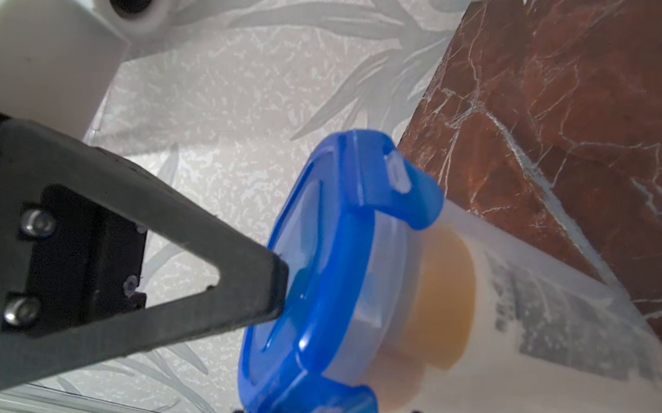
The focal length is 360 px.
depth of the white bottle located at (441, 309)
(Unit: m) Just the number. 0.092
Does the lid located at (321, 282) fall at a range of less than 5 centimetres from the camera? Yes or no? no
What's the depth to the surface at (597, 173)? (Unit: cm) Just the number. 19.2
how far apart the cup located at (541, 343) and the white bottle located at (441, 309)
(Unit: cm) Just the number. 3.8
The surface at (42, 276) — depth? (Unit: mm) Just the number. 91
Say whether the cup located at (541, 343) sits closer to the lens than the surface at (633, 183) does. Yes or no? yes
